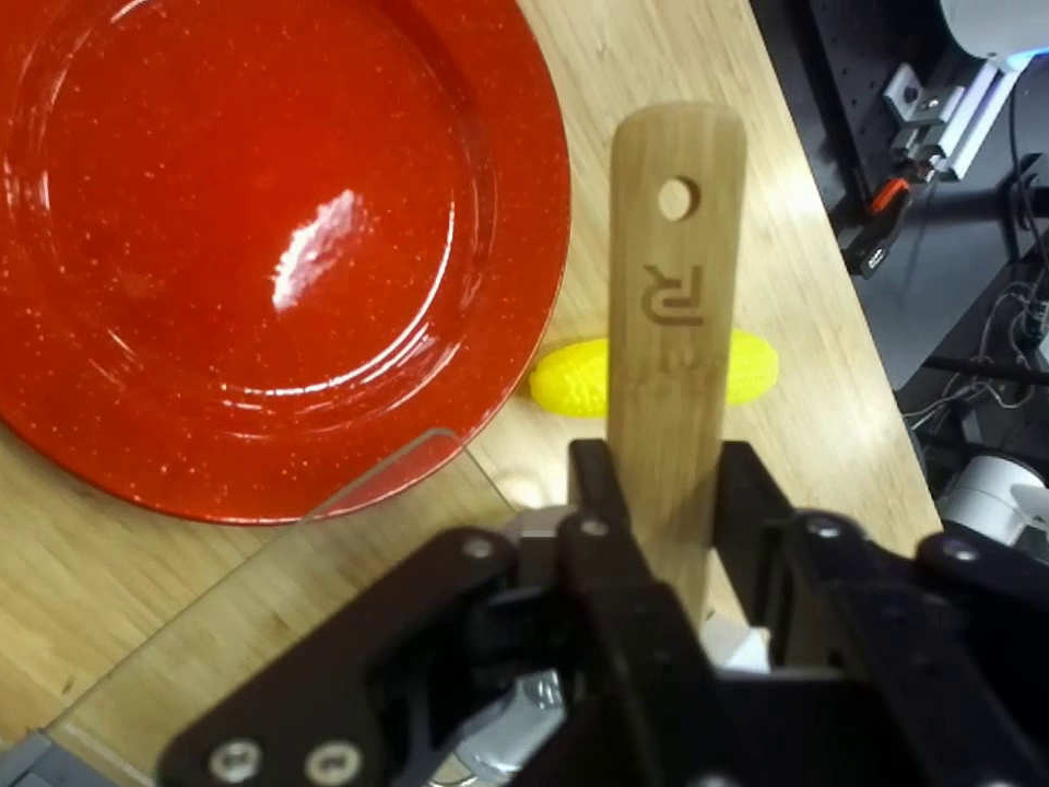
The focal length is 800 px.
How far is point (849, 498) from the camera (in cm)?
58.0
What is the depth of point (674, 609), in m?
0.10
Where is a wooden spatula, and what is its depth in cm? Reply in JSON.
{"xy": [673, 285], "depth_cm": 15.0}
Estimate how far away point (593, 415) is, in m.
0.41
